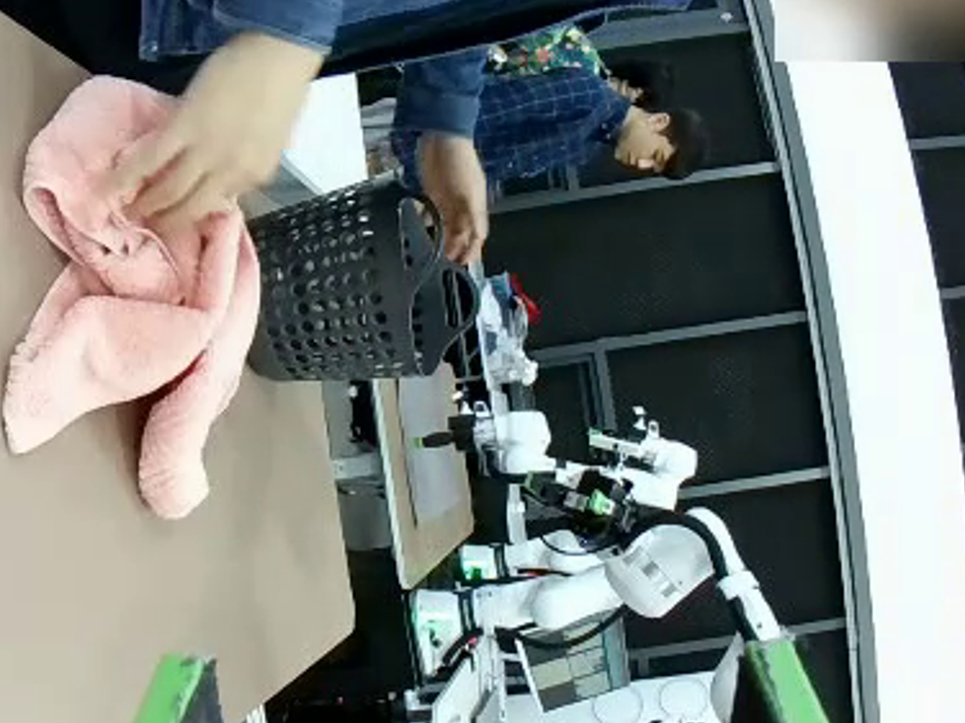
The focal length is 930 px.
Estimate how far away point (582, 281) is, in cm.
481.5
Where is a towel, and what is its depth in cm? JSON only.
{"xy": [153, 307], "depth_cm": 69.0}
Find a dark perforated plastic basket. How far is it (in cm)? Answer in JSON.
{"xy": [364, 294], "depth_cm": 95.2}
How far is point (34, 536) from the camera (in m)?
0.569
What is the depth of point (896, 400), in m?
4.072
